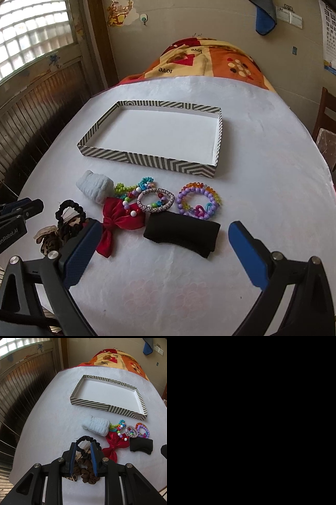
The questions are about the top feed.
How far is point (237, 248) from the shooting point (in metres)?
0.089

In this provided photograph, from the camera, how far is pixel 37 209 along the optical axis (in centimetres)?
14.9

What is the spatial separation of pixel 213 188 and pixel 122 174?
7.32 inches

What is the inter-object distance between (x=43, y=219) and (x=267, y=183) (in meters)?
0.488

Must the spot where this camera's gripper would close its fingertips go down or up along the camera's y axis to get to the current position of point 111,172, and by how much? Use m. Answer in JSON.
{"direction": "up", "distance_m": 0.035}

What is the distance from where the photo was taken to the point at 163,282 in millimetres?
186

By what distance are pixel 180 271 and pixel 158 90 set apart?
0.521 m

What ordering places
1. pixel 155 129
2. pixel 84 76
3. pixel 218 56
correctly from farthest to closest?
pixel 84 76, pixel 218 56, pixel 155 129

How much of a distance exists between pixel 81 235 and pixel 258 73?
79.7 cm

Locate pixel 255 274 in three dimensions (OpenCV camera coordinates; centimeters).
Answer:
(4.9, 5.7, 6.2)

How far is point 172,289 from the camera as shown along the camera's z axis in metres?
0.179

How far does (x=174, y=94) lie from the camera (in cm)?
48.4

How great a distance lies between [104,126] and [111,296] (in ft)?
1.411

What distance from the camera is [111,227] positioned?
0.230 m

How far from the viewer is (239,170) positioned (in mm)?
309

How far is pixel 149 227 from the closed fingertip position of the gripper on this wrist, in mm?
112

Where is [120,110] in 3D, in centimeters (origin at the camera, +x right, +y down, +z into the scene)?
(-16.0, -19.6, 49.8)

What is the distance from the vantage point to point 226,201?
26.6cm

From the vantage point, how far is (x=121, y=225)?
0.766 ft

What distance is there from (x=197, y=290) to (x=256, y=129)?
0.423m

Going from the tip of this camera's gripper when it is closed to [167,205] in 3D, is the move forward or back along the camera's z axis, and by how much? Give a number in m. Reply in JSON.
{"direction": "forward", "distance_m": 0.114}

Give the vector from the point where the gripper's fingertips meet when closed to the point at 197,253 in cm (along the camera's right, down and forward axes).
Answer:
(4.7, 8.1, 7.9)

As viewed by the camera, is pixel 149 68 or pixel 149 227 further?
pixel 149 68

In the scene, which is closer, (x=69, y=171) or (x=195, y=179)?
(x=195, y=179)

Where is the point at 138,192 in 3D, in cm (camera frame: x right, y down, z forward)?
(-5.2, 4.4, 27.6)

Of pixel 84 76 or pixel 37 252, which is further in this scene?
pixel 84 76

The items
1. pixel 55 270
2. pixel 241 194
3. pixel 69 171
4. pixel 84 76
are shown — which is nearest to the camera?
pixel 55 270
